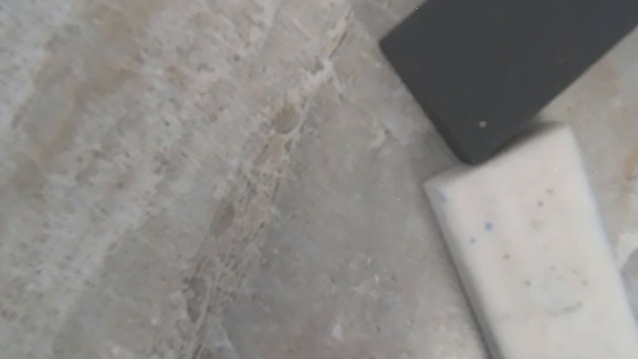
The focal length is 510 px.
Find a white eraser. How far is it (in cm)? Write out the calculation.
Pixel: (516, 209)
Endpoints: (472, 304), (610, 249)
Apparent span = sqrt((610 - 472)^2 + (304 - 249)^2) = 149 px
Physical span ≈ 2.5 cm
Distance from the camera = focal length * physical span / apparent span = 510 * 2.5 / 149 = 8.6 cm
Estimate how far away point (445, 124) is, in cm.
8.1
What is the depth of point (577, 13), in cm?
8.0
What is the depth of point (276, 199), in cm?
8.9
